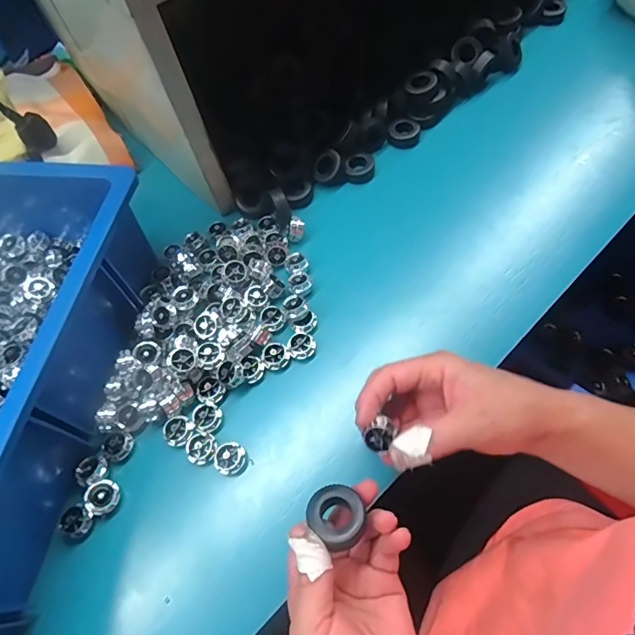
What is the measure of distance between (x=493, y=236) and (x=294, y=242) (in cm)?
20.1

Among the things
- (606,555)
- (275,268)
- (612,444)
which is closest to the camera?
(606,555)

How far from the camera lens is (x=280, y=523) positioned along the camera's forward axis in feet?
1.136

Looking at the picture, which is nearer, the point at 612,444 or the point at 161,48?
the point at 612,444

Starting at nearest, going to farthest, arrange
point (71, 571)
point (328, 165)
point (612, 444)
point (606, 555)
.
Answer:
point (606, 555) → point (612, 444) → point (71, 571) → point (328, 165)

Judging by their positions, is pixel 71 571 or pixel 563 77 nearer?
pixel 71 571

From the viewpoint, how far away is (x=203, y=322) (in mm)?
407

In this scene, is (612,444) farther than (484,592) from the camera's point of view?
No

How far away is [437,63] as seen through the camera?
530mm

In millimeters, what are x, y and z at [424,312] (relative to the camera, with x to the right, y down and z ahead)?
(101, -4, 427)

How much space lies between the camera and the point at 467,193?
1.595ft

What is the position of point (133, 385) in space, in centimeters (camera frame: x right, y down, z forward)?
(-16.2, 6.0, 39.7)

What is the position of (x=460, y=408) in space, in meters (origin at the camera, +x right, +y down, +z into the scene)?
(0.090, 0.057, 0.284)

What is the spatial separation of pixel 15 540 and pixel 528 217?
530mm

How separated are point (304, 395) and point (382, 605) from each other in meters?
0.166

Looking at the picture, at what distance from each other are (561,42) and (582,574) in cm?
63.8

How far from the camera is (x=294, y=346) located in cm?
40.7

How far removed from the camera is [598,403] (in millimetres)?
310

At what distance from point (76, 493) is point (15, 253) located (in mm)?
262

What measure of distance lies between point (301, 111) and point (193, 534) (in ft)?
1.499

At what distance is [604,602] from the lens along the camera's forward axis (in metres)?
0.240

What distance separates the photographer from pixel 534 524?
0.454 meters

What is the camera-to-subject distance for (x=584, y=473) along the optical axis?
323 millimetres
